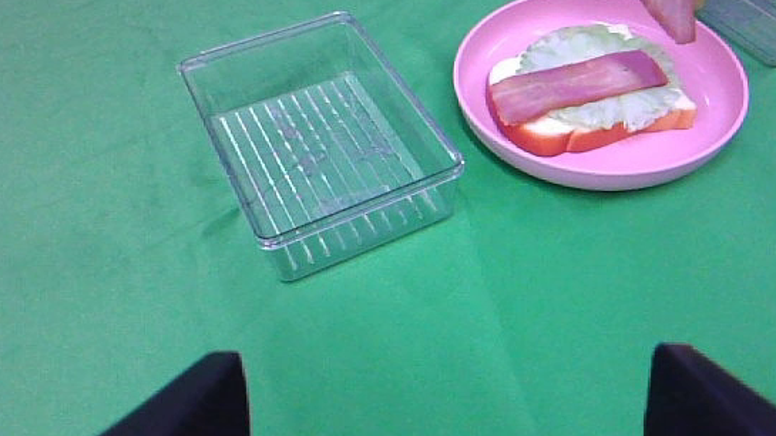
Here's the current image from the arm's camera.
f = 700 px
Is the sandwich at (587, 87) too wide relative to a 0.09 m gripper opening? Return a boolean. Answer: True
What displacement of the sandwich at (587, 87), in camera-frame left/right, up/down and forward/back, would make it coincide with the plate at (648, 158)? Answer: Right: 0.041 m, down: 0.052 m, back: 0.009 m
